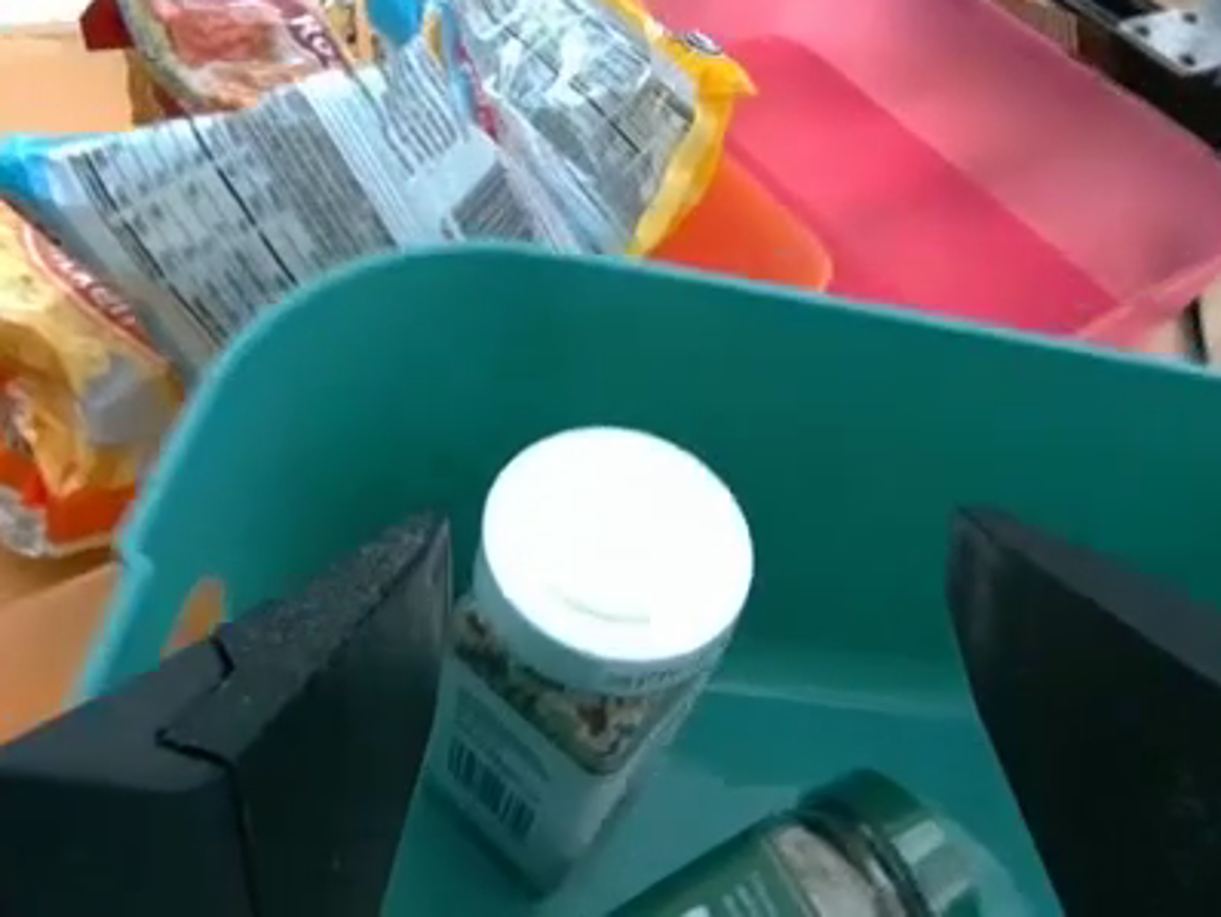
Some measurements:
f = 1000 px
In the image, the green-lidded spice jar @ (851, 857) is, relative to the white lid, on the right.
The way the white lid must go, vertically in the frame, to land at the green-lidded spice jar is down.
